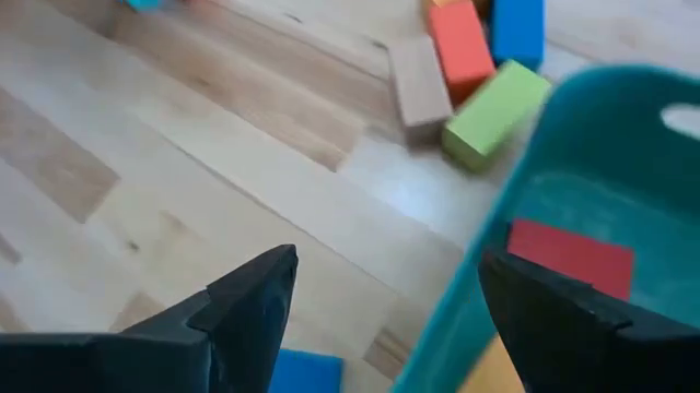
Of pixel (x=102, y=197) and the red block near (x=571, y=257), the one nearer the lens is the red block near (x=571, y=257).
Comparing how far pixel (x=287, y=288) and pixel (x=318, y=146) are from the camera, the nearer is pixel (x=287, y=288).
The z-distance from the camera to pixel (x=419, y=201) is 9.0 inches.
In camera coordinates, pixel (x=45, y=60) has a depth of 12.8 inches.
The distance between the camera and pixel (x=594, y=60) comes out to 9.3 inches.
As far as I can tell, pixel (x=159, y=309) is 9.4 inches from the camera.
